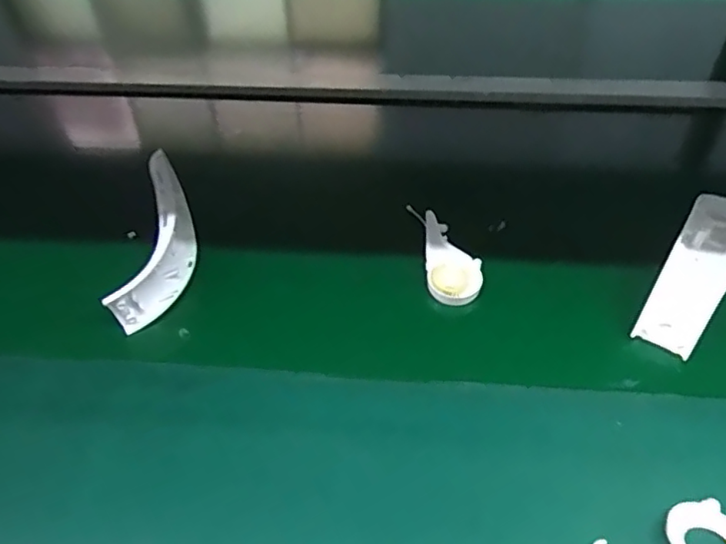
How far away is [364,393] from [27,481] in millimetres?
236

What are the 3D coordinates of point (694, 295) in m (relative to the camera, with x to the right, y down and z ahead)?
(0.252, 0.018, 0.467)

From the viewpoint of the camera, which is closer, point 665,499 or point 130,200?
point 665,499

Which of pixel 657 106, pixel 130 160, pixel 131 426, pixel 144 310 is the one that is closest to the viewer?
pixel 131 426

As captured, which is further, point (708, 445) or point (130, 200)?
point (130, 200)

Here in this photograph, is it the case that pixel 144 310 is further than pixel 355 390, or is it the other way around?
pixel 144 310

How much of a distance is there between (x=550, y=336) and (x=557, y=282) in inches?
1.78

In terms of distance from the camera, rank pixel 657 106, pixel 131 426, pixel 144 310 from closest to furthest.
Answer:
pixel 131 426
pixel 144 310
pixel 657 106

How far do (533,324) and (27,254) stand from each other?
0.470 meters

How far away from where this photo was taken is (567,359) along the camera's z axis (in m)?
0.505

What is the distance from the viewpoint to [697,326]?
464mm

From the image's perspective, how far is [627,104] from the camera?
28.04 inches

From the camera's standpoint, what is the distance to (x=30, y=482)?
0.416 m

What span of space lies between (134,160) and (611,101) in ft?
3.827

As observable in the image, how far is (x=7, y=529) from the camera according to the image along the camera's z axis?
40.0cm

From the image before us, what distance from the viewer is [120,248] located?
576 mm

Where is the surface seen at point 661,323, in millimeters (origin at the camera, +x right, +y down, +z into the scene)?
(229, 40, 472)

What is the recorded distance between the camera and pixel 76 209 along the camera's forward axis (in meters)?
1.614

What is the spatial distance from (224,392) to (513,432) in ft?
0.669

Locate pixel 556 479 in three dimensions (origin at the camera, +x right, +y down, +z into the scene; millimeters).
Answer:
(124, 133, 394)

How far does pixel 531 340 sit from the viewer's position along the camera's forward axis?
505 millimetres

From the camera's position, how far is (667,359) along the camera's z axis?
48.8cm

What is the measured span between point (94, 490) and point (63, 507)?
0.071 ft
